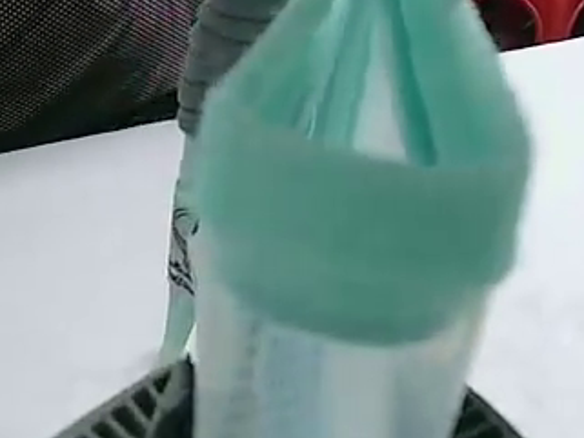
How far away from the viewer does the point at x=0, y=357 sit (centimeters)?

roughly 27.8 centimeters

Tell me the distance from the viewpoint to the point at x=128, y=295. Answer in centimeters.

roughly 30.3 centimeters

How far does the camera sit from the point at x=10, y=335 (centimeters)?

roughly 28.5 centimeters

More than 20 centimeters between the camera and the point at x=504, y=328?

yes

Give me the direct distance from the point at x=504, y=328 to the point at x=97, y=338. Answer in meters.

roughly 0.148 meters

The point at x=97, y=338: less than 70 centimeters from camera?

yes

